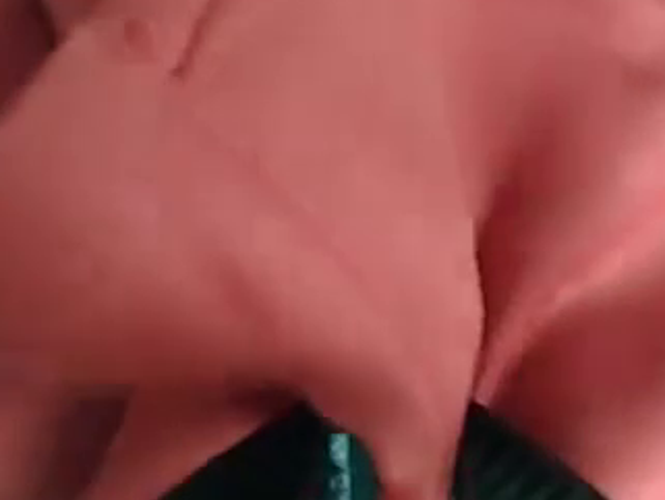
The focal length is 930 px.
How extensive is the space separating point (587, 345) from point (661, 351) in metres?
0.011

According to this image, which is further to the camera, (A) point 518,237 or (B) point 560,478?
(A) point 518,237

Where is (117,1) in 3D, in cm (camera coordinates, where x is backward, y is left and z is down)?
(-12.4, 2.7, -3.1)

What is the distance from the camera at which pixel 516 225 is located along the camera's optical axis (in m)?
0.132

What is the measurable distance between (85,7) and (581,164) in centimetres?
7.0

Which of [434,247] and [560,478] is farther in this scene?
[434,247]

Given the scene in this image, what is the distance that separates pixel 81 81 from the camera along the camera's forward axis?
0.407ft

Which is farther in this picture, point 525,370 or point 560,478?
point 525,370

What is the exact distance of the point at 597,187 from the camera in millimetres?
130

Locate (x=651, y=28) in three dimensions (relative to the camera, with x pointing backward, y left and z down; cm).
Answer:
(-12.8, -4.5, -3.1)

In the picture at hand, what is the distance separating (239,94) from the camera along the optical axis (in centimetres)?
12.5

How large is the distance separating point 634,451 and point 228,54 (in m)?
0.081

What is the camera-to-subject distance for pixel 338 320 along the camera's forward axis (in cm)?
12.4

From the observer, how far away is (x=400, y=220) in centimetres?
12.9

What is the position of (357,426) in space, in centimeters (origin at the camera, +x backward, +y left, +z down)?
(-12.5, -0.3, 2.4)

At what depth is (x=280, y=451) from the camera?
11.8 centimetres

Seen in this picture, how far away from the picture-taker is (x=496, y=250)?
133 millimetres

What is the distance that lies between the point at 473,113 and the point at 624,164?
23mm

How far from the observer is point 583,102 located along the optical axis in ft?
0.427

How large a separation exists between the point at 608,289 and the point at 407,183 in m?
0.035
